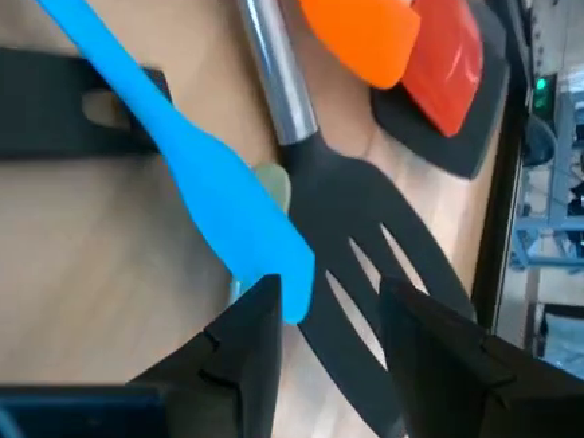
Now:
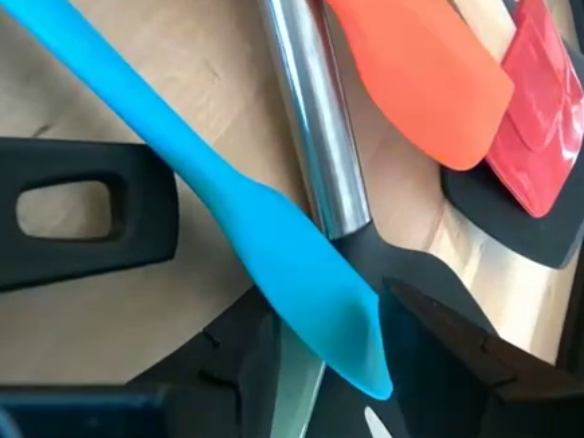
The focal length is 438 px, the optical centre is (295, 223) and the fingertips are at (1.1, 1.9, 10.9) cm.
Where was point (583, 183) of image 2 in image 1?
[484, 108]
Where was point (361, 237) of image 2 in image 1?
[311, 143]
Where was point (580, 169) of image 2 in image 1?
[481, 97]
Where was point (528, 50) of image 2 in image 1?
out of view
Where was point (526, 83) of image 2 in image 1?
[431, 20]
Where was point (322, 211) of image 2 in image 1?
[280, 121]
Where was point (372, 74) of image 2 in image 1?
[313, 9]
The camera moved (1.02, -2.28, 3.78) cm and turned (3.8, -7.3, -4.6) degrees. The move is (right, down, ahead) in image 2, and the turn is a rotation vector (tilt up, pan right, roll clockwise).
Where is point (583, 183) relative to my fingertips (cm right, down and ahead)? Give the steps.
Match in image 1: (484, 108)
Lens distortion: small
Corrected for the turn = (484, 108) rotated by (-3.8, 7.3, 4.6) degrees = (559, 150)
Parallax in y = 150 - 183 = -33 px
Pixels from centre = 150 - 223 = -73 px
Depth = (focal length * move down - pixels from centre * move ahead) / parallax = (438 * (-2.28) - (-73) * 3.78) / (-33) = (-998.64 - (-275.94)) / (-33) = -722.7 / (-33) = 21.9 cm
Right of the camera: about 14.6 cm
Down from the camera: about -2.0 cm
Offset = (right, down, depth) - fingertips = (14.6, -2.0, 21.9) - (1.1, 1.9, 10.9) = (13.5, -3.9, 11.0) cm
Between the fingers? no
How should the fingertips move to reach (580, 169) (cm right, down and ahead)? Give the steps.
Match in image 1: (481, 97)
Lens distortion: small
Corrected for the turn = (481, 97) rotated by (-3.8, 7.3, 4.6) degrees = (556, 139)
Parallax in y = 139 - 169 = -30 px
Pixels from centre = 139 - 223 = -84 px
Depth = (focal length * move down - pixels from centre * move ahead) / parallax = (438 * (-2.28) - (-84) * 3.78) / (-30) = (-998.64 - (-317.52)) / (-30) = -681.12 / (-30) = 22.7 cm
Right of the camera: about 15.0 cm
Down from the camera: about -2.8 cm
Offset = (right, down, depth) - fingertips = (15.0, -2.8, 22.7) - (1.1, 1.9, 10.9) = (13.9, -4.7, 11.8) cm
Between the fingers? no
